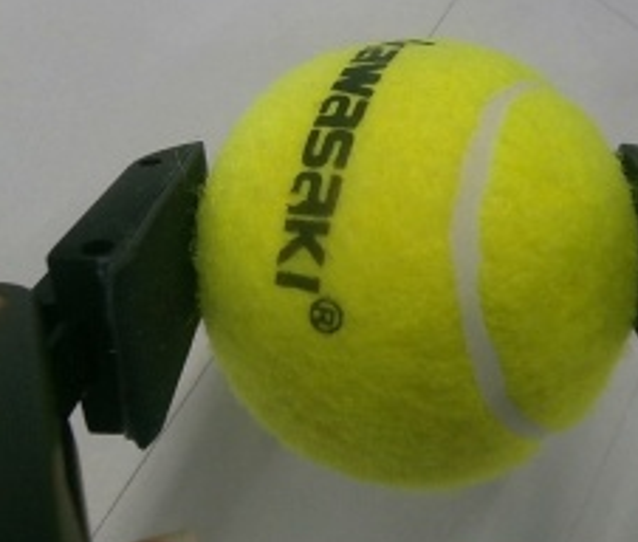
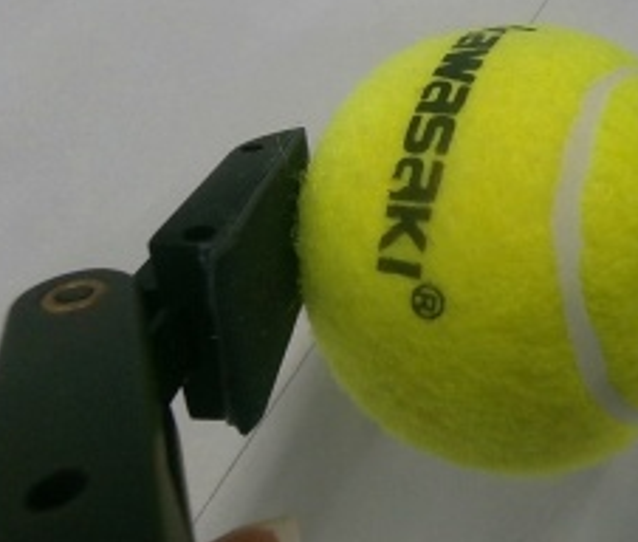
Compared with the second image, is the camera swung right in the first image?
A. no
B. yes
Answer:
B
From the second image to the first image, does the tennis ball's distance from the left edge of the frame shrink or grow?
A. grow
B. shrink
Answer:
B
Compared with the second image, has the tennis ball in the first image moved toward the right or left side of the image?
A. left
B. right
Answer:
A
